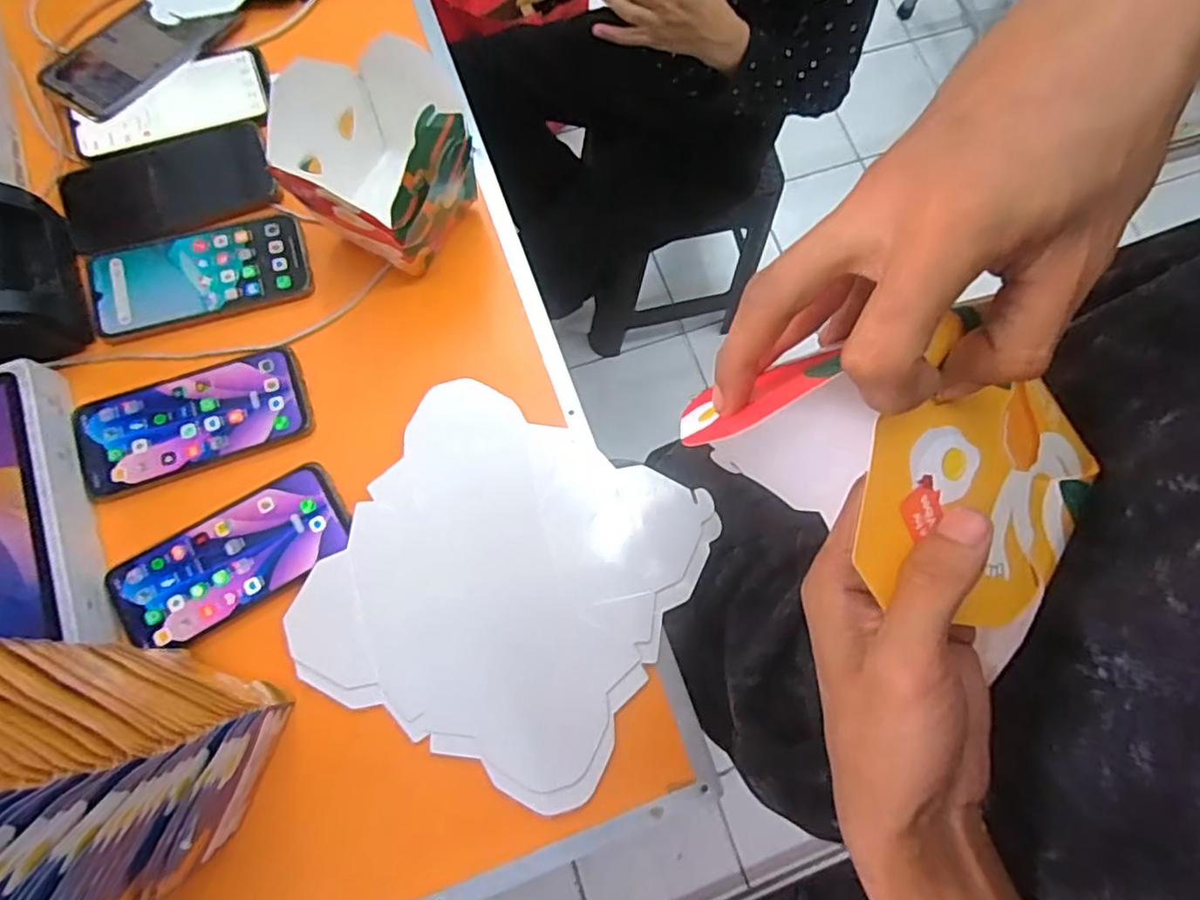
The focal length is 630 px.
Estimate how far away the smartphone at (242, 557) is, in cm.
46.6
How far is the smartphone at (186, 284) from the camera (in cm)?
51.6
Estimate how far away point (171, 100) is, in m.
0.541
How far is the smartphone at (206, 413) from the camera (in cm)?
49.0
